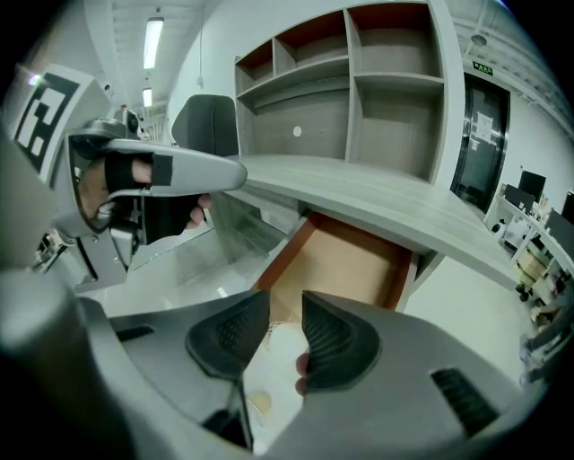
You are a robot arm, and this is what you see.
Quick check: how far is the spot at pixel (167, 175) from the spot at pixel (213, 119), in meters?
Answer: Roughly 0.886 m.
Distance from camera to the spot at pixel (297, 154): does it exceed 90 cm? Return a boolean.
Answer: false
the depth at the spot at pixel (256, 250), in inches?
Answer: Approximately 41.9 in.
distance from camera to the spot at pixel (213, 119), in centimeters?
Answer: 62.0 cm, roughly.
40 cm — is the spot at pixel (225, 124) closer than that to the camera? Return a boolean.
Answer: false
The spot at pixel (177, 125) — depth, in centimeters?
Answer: It's 52.5 cm away.
